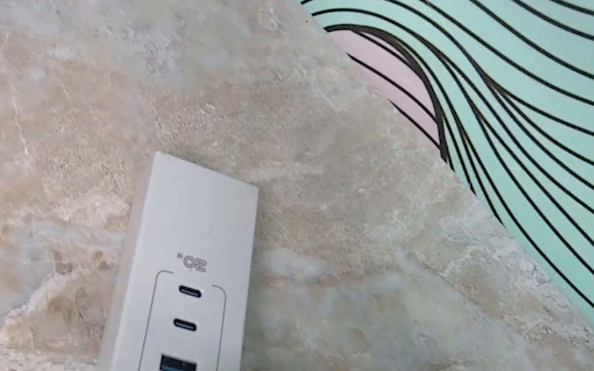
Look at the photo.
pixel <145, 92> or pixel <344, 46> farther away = pixel <344, 46>
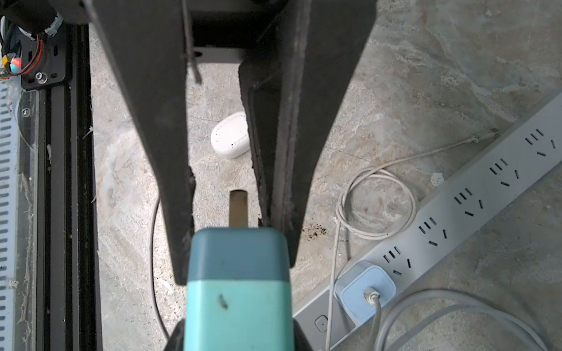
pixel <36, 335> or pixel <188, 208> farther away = pixel <36, 335>
